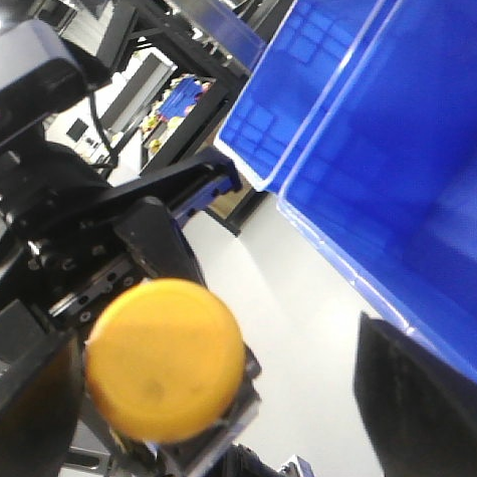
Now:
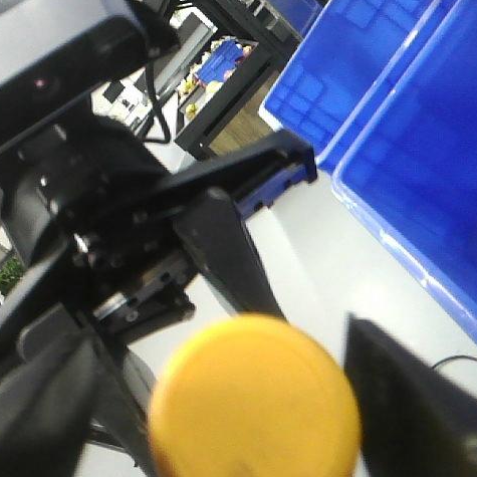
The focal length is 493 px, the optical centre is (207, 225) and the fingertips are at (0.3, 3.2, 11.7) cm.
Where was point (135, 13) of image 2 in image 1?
[73, 55]
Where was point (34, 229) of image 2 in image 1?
out of view
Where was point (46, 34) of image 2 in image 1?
out of view
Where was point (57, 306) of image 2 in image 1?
[14, 301]
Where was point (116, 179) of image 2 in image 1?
[64, 193]
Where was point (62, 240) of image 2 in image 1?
[18, 247]
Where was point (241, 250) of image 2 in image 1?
[172, 246]
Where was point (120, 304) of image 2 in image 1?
[71, 302]
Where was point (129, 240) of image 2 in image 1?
[77, 245]
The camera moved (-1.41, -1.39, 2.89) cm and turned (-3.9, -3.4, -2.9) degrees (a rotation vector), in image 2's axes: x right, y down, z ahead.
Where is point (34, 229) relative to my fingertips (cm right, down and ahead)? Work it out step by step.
Match in image 1: out of view, so can't triangulate
Estimated depth: about 17.5 cm
Right of the camera = (x - centre x) * depth / focal length = (34 - 207) * 17.5 / 493 = -6.1 cm
Down from the camera = (y - centre y) * depth / focal length = (229 - 225) * 17.5 / 493 = 0.1 cm
From the fingertips = (right, down, depth) - fingertips = (-6.1, 0.1, 17.5) - (0.3, 3.2, 11.7) = (-6.4, -3.1, 5.8) cm
If I closed now, would that point be between the fingertips? no
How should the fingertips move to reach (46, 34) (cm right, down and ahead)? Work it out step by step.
Match in image 1: out of view, so can't triangulate
Estimated depth: about 14.9 cm
Right of the camera = (x - centre x) * depth / focal length = (46 - 207) * 14.9 / 493 = -4.9 cm
Down from the camera = (y - centre y) * depth / focal length = (34 - 225) * 14.9 / 493 = -5.8 cm
From the fingertips = (right, down, depth) - fingertips = (-4.9, -5.8, 14.9) - (0.3, 3.2, 11.7) = (-5.2, -9.0, 3.2) cm
If I closed now, would that point be between the fingertips? no
